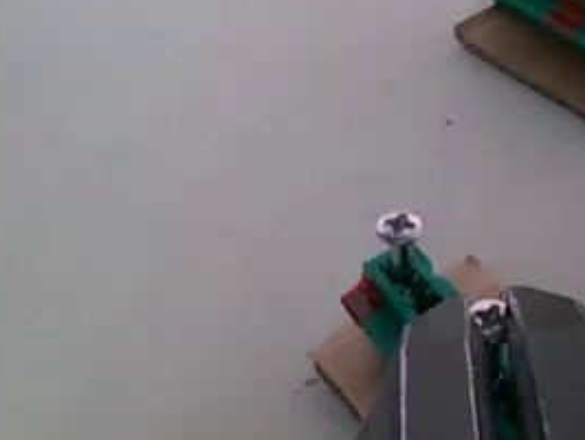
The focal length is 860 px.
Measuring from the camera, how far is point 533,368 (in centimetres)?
7.4

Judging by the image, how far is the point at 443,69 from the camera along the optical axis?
186mm

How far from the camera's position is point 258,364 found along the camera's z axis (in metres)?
0.145

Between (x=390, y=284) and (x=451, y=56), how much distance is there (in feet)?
0.284

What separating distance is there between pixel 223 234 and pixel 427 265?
0.057 meters

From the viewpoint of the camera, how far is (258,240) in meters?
0.163

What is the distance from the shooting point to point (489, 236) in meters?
0.151

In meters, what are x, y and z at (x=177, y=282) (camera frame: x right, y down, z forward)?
(-0.021, 0.012, 0.161)

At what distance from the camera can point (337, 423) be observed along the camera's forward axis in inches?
5.28

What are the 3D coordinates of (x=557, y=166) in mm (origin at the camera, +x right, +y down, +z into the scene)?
(51, -10, 160)

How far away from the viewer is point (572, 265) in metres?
0.143

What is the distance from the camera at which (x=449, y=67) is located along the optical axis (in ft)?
0.612

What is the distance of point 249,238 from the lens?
164 mm

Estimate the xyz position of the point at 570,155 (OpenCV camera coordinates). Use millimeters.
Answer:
(54, -13, 161)
